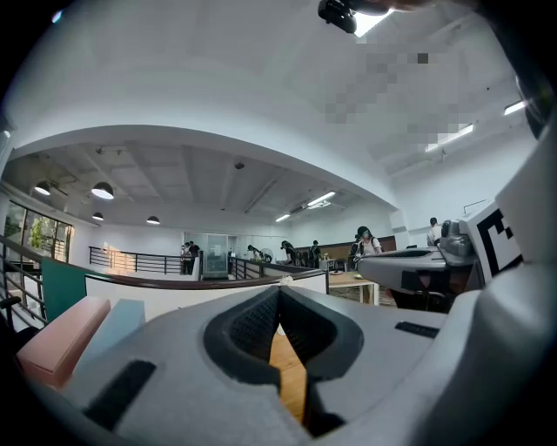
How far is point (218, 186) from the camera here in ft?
13.950

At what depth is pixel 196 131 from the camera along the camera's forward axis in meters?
0.864

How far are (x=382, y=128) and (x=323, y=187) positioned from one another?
261.1cm

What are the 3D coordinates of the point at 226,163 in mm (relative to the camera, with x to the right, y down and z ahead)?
(-1363, -1550, 3220)

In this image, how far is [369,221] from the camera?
3.777 meters

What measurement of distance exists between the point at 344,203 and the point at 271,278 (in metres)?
4.644

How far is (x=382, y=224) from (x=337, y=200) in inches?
70.05

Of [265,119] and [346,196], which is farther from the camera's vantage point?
[346,196]

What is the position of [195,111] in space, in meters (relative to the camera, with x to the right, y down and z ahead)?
(-0.762, -1.013, 0.883)

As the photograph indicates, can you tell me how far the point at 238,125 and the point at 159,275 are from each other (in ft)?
19.634

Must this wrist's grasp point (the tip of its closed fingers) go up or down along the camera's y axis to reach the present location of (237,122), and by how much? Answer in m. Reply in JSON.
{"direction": "up", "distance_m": 1.015}

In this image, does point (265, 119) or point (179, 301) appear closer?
point (179, 301)

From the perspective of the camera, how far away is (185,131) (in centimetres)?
82.9

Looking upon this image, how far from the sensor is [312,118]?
69.23 inches

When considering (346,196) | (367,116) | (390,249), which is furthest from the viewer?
(346,196)

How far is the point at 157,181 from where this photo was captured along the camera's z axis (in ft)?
11.201

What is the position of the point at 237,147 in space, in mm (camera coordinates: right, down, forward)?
(-378, -688, 1105)

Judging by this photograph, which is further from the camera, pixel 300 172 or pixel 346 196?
pixel 346 196

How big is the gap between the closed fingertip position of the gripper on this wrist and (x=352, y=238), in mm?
4910

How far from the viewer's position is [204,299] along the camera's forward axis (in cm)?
63.4

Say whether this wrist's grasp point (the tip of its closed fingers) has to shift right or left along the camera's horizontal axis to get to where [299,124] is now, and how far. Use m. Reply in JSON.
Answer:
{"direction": "right", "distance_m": 0.296}

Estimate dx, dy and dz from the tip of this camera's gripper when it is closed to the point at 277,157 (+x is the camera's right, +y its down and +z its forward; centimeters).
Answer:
(-1.3, -71.4, 116.6)

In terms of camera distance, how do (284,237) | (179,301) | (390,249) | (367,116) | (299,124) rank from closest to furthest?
(179,301) → (299,124) → (367,116) → (390,249) → (284,237)

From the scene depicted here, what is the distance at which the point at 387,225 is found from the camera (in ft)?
10.659

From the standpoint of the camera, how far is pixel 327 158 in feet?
5.298

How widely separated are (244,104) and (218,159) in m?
2.223

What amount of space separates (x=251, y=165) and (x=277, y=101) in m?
2.089
